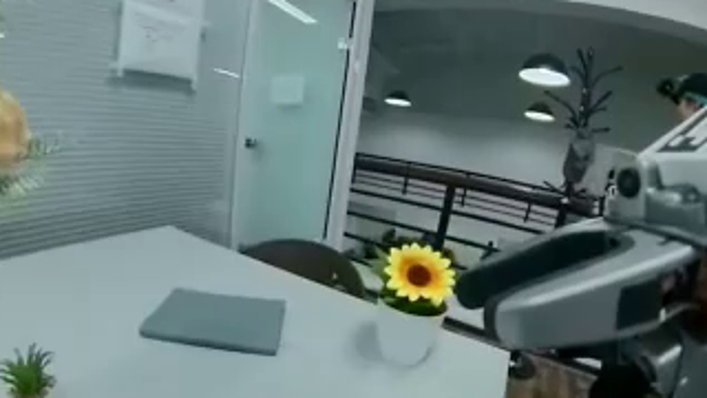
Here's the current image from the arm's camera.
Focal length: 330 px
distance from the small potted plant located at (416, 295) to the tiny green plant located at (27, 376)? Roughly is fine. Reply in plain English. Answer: It comes to 465 millimeters.
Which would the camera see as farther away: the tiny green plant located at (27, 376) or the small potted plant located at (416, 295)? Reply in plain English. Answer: The small potted plant, I'd say.
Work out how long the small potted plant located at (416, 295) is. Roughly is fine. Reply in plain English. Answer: Roughly 182 millimeters at its longest.
